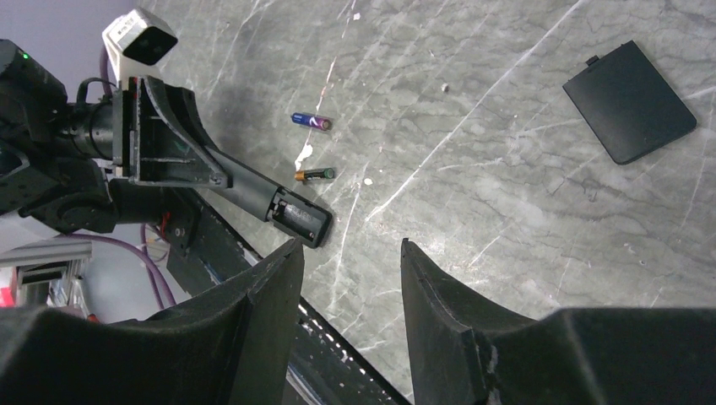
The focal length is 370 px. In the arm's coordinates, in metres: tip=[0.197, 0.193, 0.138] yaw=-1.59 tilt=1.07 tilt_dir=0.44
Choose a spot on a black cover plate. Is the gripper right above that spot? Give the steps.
Black cover plate: at (637, 116)
Where the gripper would land: (477, 232)
Error right in the image ~ 0.090 m
Error up in the image ~ 0.064 m
Image right, in the arm's axes = (cos(yaw), sin(yaw)) = (cos(-1.59), sin(-1.59)) = (-0.019, -1.000)
Image up, in the arm's axes = (-sin(yaw), cos(yaw)) = (1.000, -0.019)
Move = error right * image right + error up * image up = 0.090 * (-0.019, -1.000) + 0.064 * (1.000, -0.019) = (0.062, -0.091) m
New position = tip + move = (0.197, 0.193) + (0.062, -0.091) = (0.259, 0.102) m
Length of the move = sqrt(0.062**2 + (-0.091)**2) = 0.110 m
Lined up (within 0.02 m)? 0.110 >= 0.02, so no
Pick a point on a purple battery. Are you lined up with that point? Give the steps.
Purple battery: at (309, 120)
Where the gripper would land: (477, 232)
Error right in the image ~ -0.150 m
Error up in the image ~ 0.098 m
Image right, in the arm's axes = (cos(yaw), sin(yaw)) = (cos(-1.59), sin(-1.59)) = (-0.019, -1.000)
Image up, in the arm's axes = (-sin(yaw), cos(yaw)) = (1.000, -0.019)
Move = error right * image right + error up * image up = -0.150 * (-0.019, -1.000) + 0.098 * (1.000, -0.019) = (0.101, 0.148) m
New position = tip + move = (0.197, 0.193) + (0.101, 0.148) = (0.298, 0.341) m
Length of the move = sqrt(0.101**2 + 0.148**2) = 0.179 m
Lined up (within 0.02 m)? 0.179 >= 0.02, so no
